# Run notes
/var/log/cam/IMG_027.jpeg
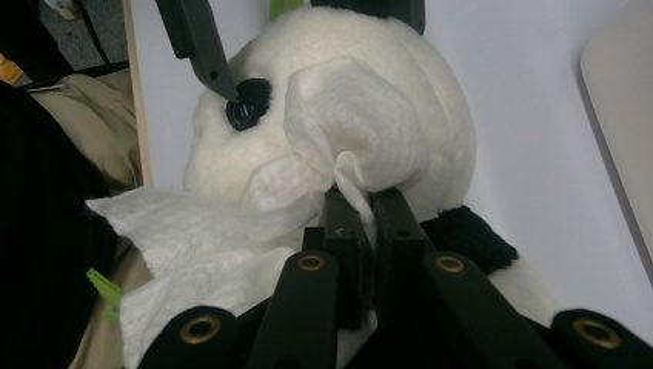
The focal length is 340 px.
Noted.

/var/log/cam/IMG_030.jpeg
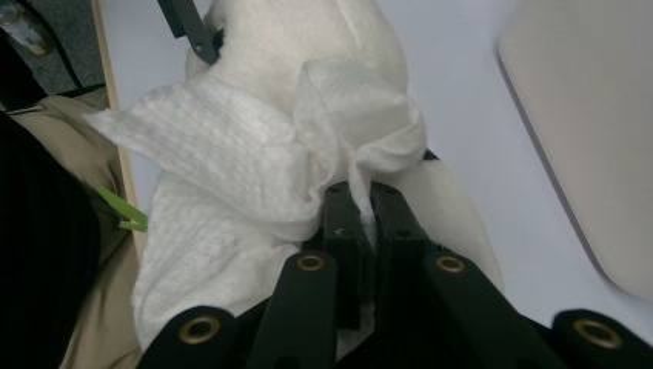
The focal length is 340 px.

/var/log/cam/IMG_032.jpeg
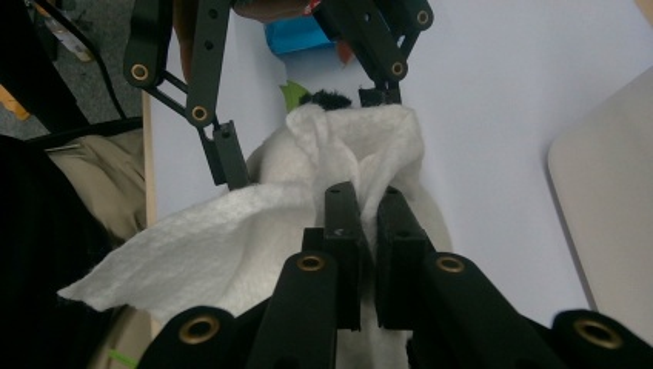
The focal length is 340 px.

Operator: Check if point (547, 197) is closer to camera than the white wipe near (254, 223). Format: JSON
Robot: {"value": false}
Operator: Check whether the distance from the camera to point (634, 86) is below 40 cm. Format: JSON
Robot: {"value": true}
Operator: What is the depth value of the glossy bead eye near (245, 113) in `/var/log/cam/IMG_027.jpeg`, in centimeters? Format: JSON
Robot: {"value_cm": 12.4}
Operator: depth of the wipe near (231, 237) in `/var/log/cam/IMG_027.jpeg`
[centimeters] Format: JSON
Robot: {"value_cm": 11.0}
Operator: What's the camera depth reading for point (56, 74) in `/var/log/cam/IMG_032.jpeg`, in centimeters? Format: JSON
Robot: {"value_cm": 44.7}
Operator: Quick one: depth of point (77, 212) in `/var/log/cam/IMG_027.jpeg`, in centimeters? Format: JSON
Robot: {"value_cm": 29.5}
